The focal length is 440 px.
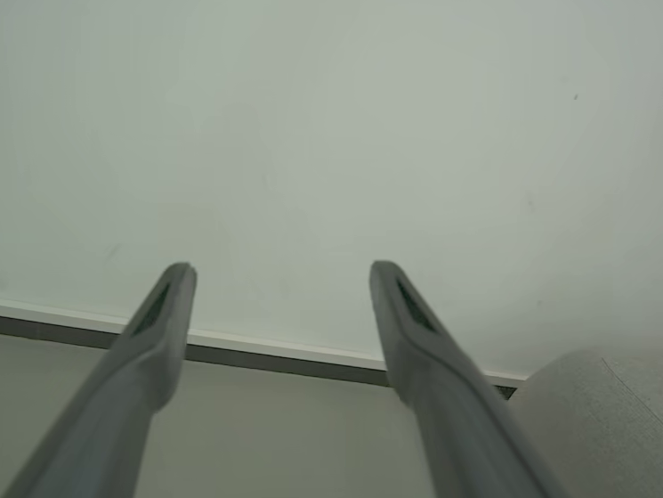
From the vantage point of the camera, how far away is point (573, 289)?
0.844 meters

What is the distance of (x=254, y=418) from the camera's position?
705 mm

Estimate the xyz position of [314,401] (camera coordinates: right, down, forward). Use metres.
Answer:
(-0.031, 0.272, 0.781)

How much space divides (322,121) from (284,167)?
8.3 centimetres

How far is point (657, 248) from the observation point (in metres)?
0.830

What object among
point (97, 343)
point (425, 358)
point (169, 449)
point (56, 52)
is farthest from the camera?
point (97, 343)

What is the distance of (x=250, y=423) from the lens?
0.692 m

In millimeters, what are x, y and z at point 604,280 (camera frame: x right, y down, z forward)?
(492, 56, 844)

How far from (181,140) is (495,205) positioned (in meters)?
0.490

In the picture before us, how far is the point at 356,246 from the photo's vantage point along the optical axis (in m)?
0.705

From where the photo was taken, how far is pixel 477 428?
69 mm

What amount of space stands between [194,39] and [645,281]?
88.5cm

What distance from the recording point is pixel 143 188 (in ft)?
1.921

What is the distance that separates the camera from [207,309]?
711 millimetres

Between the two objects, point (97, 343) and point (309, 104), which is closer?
point (309, 104)

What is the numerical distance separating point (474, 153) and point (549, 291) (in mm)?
329

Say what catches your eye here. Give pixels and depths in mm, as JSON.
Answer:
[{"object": "seat", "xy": [600, 436], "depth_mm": 521}]
